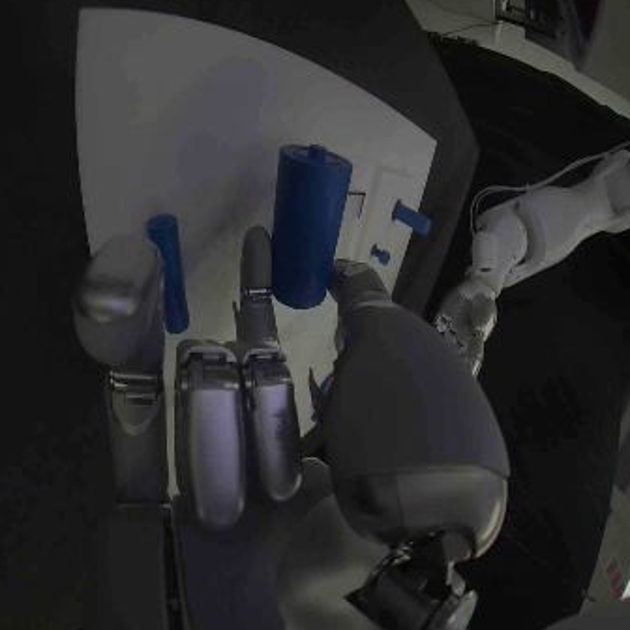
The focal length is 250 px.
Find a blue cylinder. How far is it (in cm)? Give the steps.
Pixel: (165, 227)
Endpoints: (161, 217), (175, 332)
Span in pixels = √((175 - 161)² + (332 - 217)²) = 116 px
Real span ≈ 4.9 cm
Distance from the camera = focal length × real span / span in pixels = 250 × 4.9 / 116 = 10.6 cm
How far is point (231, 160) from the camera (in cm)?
12.4
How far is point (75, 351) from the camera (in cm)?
10.3
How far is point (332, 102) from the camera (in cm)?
15.2
